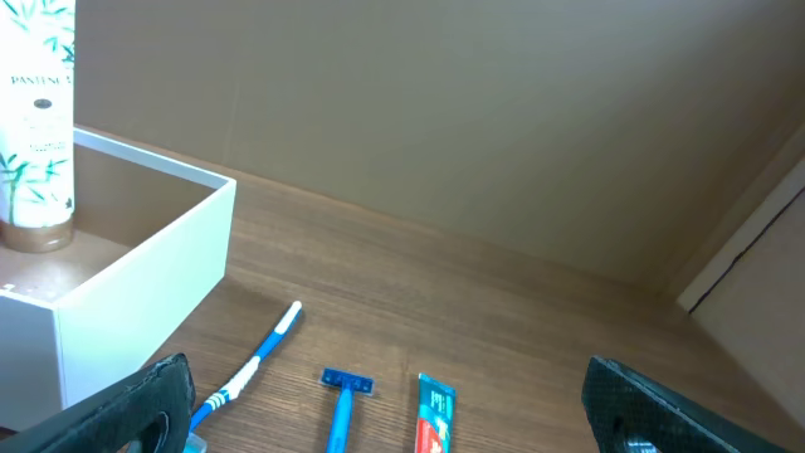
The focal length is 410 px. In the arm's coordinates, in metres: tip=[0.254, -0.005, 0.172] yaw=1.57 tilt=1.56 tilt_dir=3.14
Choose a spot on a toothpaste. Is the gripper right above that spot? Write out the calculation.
Toothpaste: pixel (437, 395)
Where the gripper would land: below the picture
Error right in the picture ≈ 0.086 m
Error up in the picture ≈ 0.165 m
Picture right, in the arm's axes = (cos(yaw), sin(yaw)) = (cos(1.57), sin(1.57)) = (0.001, 1.000)
Picture up, in the arm's axes = (-sin(yaw), cos(yaw)) = (-1.000, 0.001)
Move = error right × picture right + error up × picture up = 0.086 × (0.001, 1.000) + 0.165 × (-1.000, 0.001) = (-0.165, 0.086) m
Target = tip + move = (0.254, -0.005) + (-0.165, 0.086) = (0.089, 0.081) m
Distance to move = √((-0.165)² + 0.086²) = 0.186 m
Lined up (within 0.02 m)? 0.186 ≥ 0.02, so no
